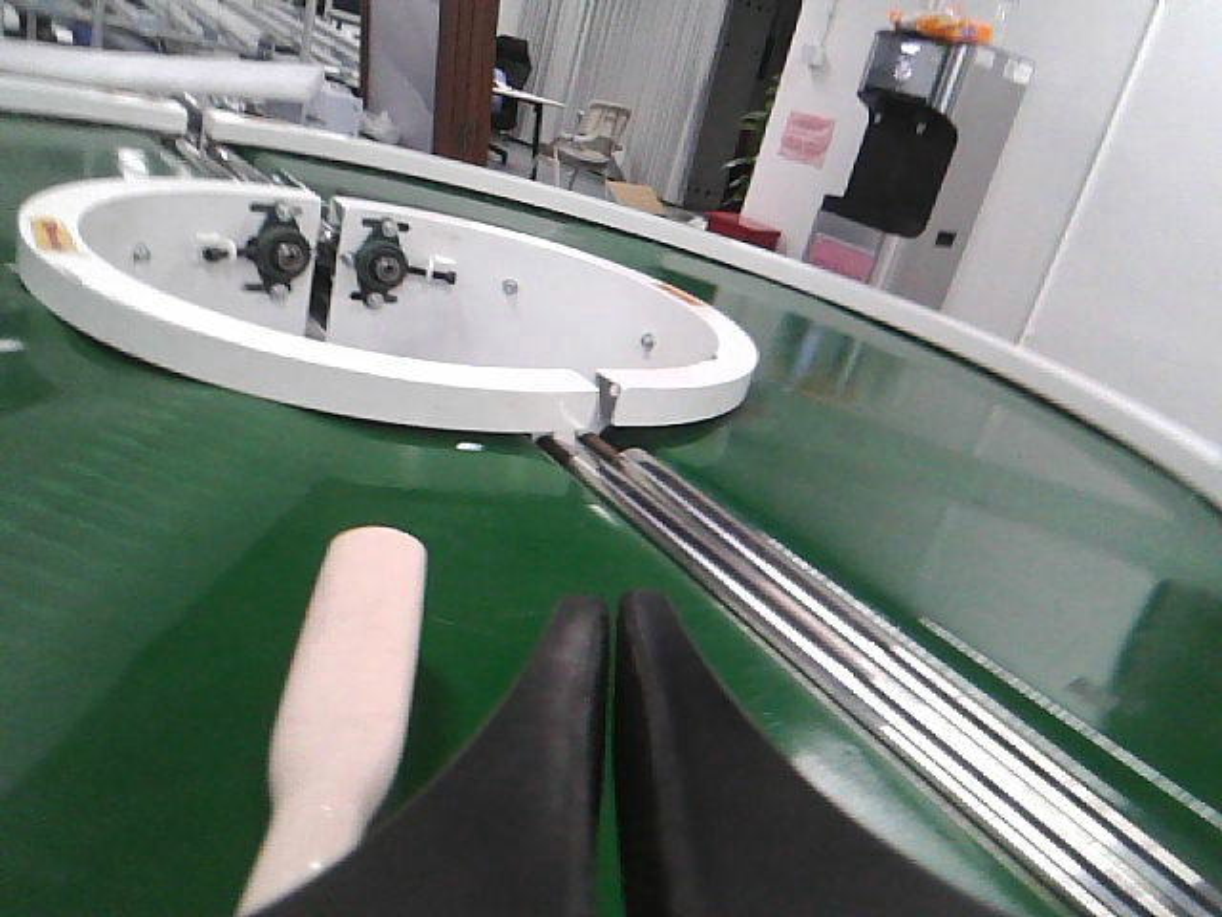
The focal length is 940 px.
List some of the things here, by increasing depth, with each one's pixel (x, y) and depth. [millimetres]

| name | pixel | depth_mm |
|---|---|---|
| beige rounded bar | [340, 725] | 273 |
| silver metal rod | [963, 744] | 454 |
| black valve | [279, 251] | 1012 |
| black valve | [379, 264] | 1096 |

